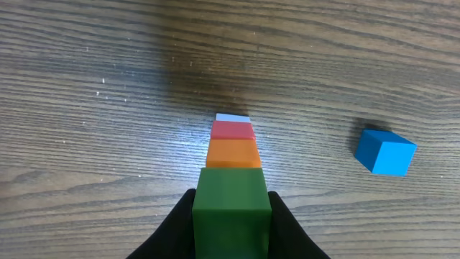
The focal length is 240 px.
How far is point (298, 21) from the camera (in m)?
0.16
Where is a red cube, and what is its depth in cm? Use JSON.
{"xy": [233, 130], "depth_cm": 14.2}
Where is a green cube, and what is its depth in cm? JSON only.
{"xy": [231, 212], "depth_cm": 8.0}
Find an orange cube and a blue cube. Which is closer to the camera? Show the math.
Orange cube: at (233, 153), depth ≈ 11.8 cm
Blue cube: at (386, 152), depth ≈ 16.7 cm
Compare the depths: 11.8 < 16.7
Answer: orange cube
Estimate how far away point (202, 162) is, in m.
0.20
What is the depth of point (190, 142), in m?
0.19
